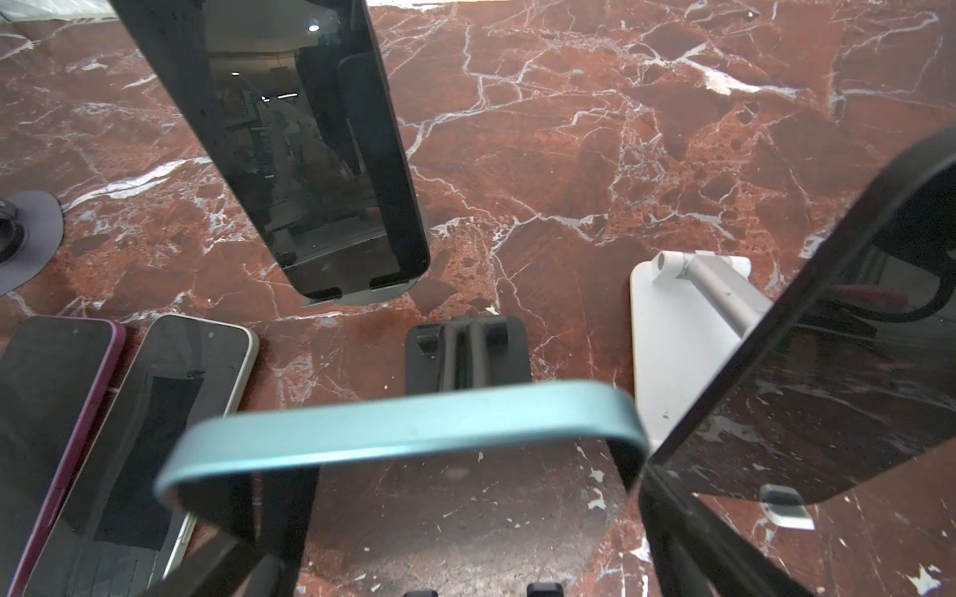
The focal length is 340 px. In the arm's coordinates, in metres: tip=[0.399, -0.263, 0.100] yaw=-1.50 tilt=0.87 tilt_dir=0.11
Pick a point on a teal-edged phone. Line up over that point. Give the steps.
Teal-edged phone: at (404, 428)
Spot straight below the gripper: (480, 471)
Gap right in the image ≈ -0.007 m
Gap up in the image ≈ 0.013 m
Image right, in the arm's axes = (cos(yaw), sin(yaw)) = (cos(-1.50), sin(-1.50)) = (0.071, -0.997)
Image up, in the arm's axes = (-sin(yaw), cos(yaw)) = (0.997, 0.071)
Move = gap right × image right + gap up × image up = -0.007 × (0.071, -0.997) + 0.013 × (0.997, 0.071) = (0.012, 0.008) m
Target = tip + move = (0.399, -0.263) + (0.012, 0.008) = (0.411, -0.255) m
Length of the move = √(0.012² + 0.008²) = 0.014 m
Already lined up (within 0.02 m)? 0.014 < 0.02, so yes
